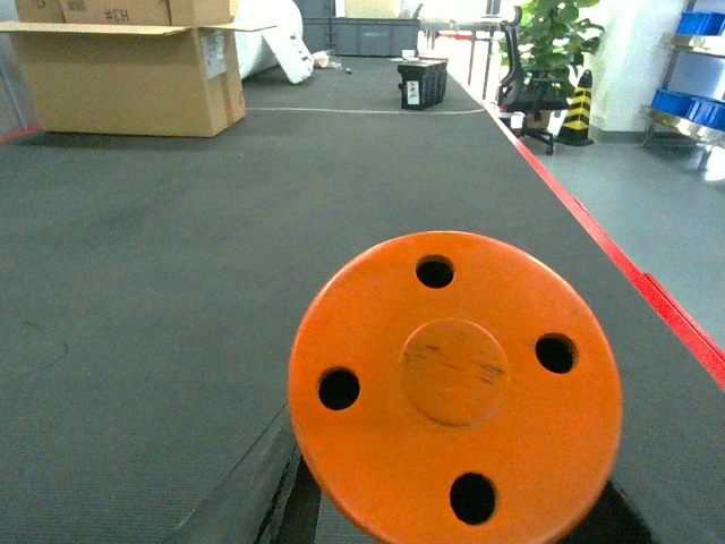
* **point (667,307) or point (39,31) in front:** Point (667,307)
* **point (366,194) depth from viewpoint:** 33.6 inches
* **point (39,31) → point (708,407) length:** 53.7 inches
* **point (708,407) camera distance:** 16.1 inches
